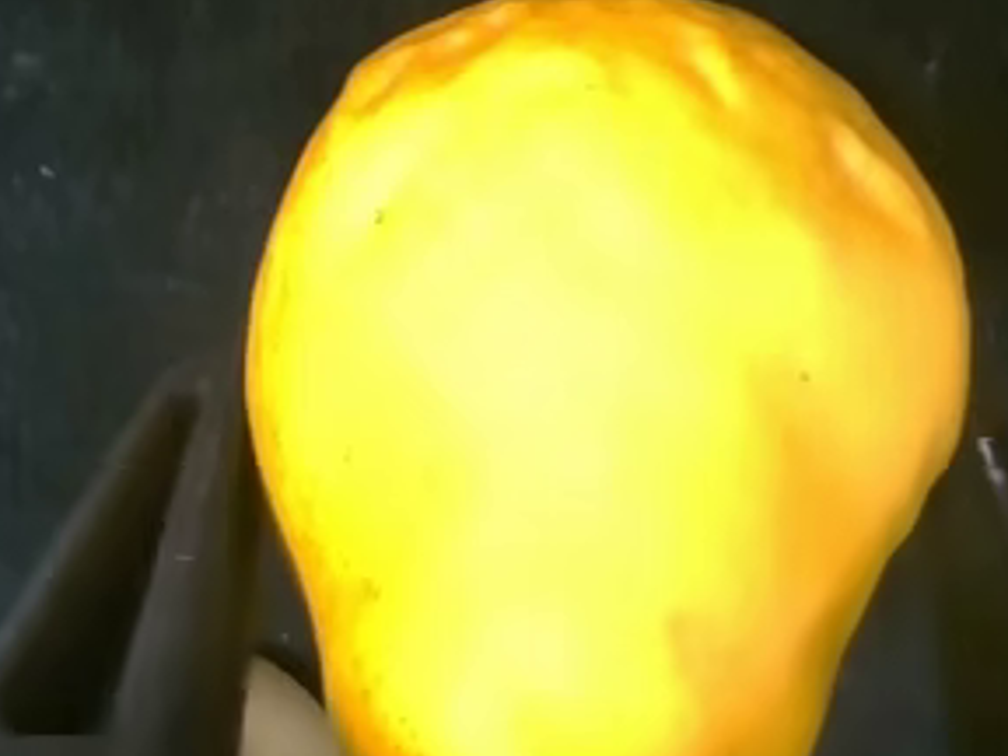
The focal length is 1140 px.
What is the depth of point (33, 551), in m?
0.154
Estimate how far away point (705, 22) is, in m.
0.102
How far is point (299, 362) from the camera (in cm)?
10.1
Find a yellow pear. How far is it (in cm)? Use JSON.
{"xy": [607, 355], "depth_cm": 8.9}
